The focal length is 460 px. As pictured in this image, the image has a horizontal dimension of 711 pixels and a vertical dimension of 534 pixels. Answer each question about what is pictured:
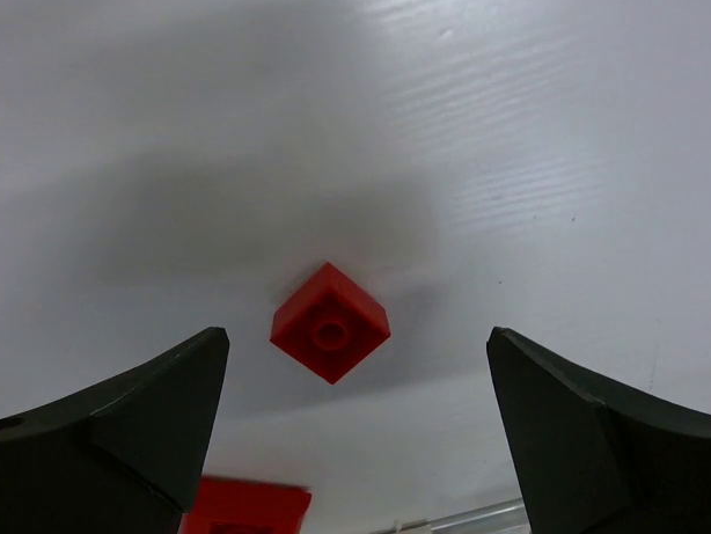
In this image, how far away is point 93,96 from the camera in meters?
0.143

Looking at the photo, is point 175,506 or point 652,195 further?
point 652,195

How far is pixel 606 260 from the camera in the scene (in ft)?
0.597

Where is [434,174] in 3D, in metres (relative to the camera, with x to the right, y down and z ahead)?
(0.028, -0.033, 0.162)

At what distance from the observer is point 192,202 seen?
160mm

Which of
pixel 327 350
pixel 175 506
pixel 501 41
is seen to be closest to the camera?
pixel 175 506

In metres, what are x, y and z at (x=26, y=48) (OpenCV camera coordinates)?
(-0.098, -0.065, 0.136)

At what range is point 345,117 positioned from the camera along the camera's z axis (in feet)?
0.495

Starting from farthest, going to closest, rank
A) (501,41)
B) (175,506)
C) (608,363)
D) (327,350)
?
(608,363) → (327,350) → (501,41) → (175,506)

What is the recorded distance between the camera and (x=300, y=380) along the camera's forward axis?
19.9 centimetres

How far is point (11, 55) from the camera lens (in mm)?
137

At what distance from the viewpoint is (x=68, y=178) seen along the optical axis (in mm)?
154

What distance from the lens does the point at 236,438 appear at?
212 mm

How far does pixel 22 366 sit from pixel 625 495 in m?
0.213

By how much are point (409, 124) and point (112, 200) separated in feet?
0.345

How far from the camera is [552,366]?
104 mm

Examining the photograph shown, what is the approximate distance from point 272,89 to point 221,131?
0.022m

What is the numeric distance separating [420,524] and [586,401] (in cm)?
20.3

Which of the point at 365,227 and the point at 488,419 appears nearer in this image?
the point at 365,227

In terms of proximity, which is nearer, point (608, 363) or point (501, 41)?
point (501, 41)

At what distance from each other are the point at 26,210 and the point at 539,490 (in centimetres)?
18.1

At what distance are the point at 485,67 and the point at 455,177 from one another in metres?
0.037

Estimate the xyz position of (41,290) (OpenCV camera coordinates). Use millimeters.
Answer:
(-118, 9, 172)
